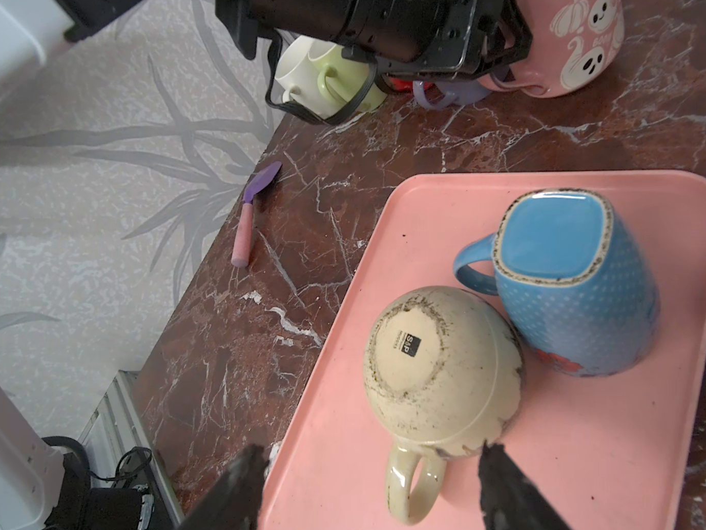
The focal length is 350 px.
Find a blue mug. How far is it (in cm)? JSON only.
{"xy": [572, 280], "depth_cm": 15.1}
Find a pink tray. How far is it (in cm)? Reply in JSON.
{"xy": [596, 441], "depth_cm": 20.4}
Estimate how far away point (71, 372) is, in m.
0.62
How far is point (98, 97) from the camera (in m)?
0.57
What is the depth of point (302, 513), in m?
0.30
